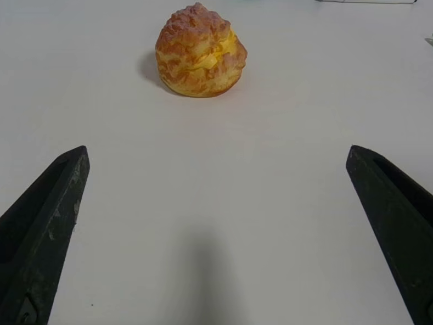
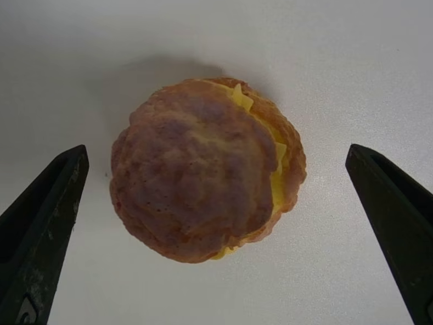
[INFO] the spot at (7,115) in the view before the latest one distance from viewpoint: 26 centimetres
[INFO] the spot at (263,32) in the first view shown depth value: 41 centimetres
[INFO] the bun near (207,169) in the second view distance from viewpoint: 11 centimetres
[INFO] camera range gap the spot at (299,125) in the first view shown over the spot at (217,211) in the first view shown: 7 centimetres
